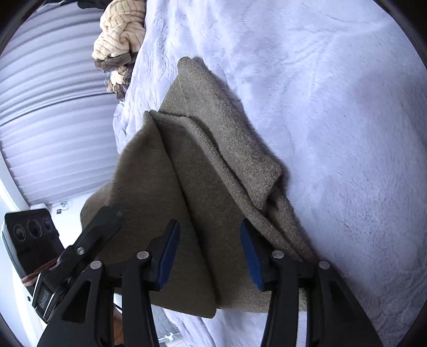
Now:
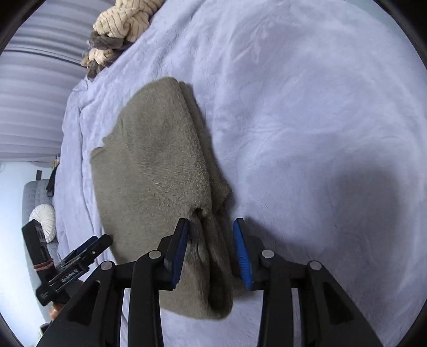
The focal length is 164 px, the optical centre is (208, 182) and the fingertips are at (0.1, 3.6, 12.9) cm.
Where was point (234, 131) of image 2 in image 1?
[263, 74]
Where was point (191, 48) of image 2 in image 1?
[180, 21]
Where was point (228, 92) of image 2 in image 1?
[230, 29]
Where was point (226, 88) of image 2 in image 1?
[226, 27]
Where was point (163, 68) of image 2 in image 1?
[168, 54]
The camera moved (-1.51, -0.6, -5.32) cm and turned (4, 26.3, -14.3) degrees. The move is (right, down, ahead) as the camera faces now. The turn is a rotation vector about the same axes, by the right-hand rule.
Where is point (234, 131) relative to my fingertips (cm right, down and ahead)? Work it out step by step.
Same point in image 1: (263, 74)
Lens distortion: too large to triangulate
Depth by eye: about 13.4 cm
Right of the camera = (x - centre x) * depth / focal length = (234 - 208) * 13.4 / 164 = 2.1 cm
Down from the camera = (y - centre y) * depth / focal length = (131 - 182) * 13.4 / 164 = -4.2 cm
From the fingertips = (right, down, depth) - fingertips = (2.1, -4.2, 13.4) - (0.1, 3.6, 12.9) = (2.0, -7.8, 0.5) cm
If I closed now, would that point be between the fingertips? no
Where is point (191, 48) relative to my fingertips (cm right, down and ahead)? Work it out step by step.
Same point in image 1: (180, 21)
Lens distortion: too large to triangulate
Depth by eye: about 16.9 cm
Right of the camera: about -2.4 cm
Down from the camera: about -18.4 cm
From the fingertips = (right, down, depth) - fingertips = (-2.4, -18.4, 16.9) - (0.1, 3.6, 12.9) = (-2.5, -22.0, 4.0) cm
If I closed now, would that point be between the fingertips? no
